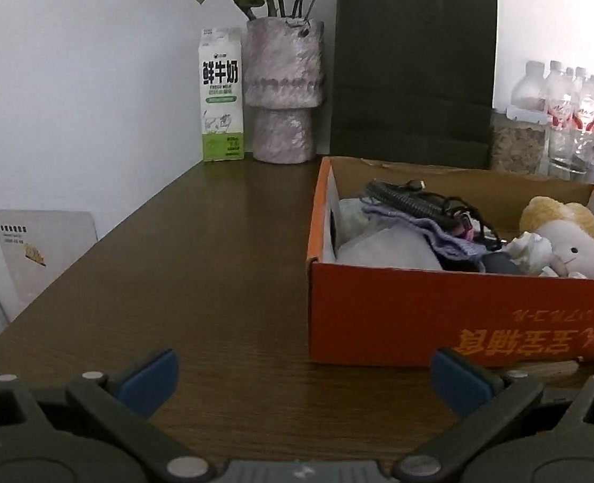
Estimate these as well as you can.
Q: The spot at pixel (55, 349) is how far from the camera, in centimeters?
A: The depth is 24.2 centimeters.
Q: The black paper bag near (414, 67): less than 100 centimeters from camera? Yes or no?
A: Yes
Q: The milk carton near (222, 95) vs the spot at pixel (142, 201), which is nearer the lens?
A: The milk carton near (222, 95).
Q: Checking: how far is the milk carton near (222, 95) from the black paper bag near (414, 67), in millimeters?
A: Close to 315 millimeters.
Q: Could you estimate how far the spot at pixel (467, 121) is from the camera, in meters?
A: 0.567 meters from the camera.
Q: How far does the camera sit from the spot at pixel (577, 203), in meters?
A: Roughly 0.356 meters from the viewpoint.
